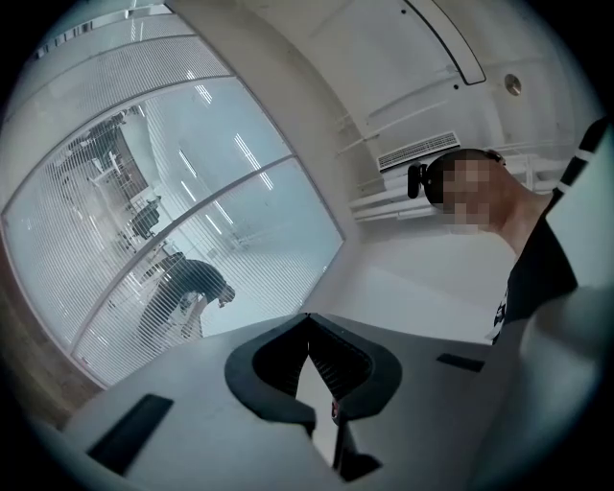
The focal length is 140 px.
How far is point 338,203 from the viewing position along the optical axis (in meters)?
1.489

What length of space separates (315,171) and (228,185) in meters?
0.825

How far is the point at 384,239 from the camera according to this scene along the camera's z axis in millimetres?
1612

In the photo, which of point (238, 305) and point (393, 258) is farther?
point (393, 258)

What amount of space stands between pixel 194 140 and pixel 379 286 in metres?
1.772

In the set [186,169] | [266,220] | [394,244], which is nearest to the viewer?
[186,169]

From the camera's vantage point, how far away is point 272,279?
1001 millimetres

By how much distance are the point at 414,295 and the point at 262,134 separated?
173.3 centimetres

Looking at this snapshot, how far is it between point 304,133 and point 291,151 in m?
0.329

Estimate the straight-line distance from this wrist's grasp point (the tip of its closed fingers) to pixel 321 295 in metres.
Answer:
1.239

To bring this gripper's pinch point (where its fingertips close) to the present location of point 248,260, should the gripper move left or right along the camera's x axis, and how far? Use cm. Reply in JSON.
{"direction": "left", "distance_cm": 38.5}

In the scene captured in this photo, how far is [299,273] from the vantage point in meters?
1.146

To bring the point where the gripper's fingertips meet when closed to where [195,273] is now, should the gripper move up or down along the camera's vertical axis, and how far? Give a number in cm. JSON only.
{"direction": "down", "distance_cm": 10.5}

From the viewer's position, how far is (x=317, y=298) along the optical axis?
123.9 cm

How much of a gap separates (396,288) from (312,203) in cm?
103.3

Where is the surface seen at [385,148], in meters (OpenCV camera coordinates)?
(0.977, -1.215, 1.480)

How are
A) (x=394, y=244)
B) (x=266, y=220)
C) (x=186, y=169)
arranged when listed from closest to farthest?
(x=186, y=169)
(x=266, y=220)
(x=394, y=244)

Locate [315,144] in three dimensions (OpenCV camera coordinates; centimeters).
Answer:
(8.5, -104.5, 131.9)

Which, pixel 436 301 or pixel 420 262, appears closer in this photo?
pixel 436 301

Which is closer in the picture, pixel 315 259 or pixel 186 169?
pixel 186 169

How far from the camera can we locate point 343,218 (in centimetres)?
153.2

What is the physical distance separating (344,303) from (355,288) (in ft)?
0.605

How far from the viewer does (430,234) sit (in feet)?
4.090

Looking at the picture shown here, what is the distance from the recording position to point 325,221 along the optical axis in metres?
1.364

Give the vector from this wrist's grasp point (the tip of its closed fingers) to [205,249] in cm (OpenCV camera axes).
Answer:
(-58.6, -2.6, 62.0)

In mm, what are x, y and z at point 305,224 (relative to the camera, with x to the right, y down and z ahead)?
(-12, -171, 1209)

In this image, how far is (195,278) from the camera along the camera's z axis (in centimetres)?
67.1
